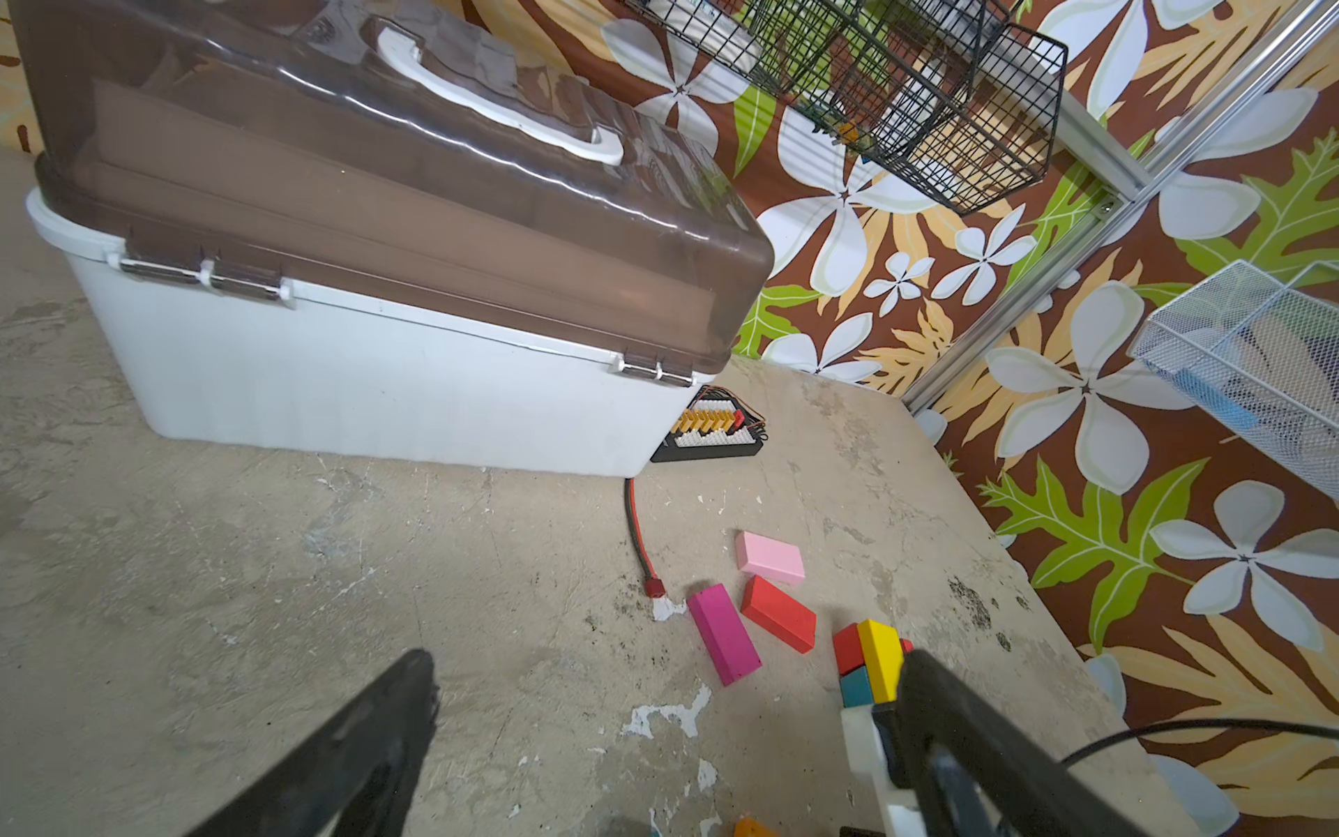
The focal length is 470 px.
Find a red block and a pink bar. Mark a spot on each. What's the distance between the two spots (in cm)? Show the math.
Red block: at (788, 620), depth ≈ 37.1 cm
Pink bar: at (722, 632), depth ≈ 33.8 cm
Gap across the image ≈ 5.6 cm
Depth gap = 37.1 - 33.8 = 3.3 cm
Total distance = √(gap across the image² + depth gap²) = √(5.6² + 3.3²) = 6.5 cm
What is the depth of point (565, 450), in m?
0.353
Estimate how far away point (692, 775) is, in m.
0.283
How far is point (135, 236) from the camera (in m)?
0.185
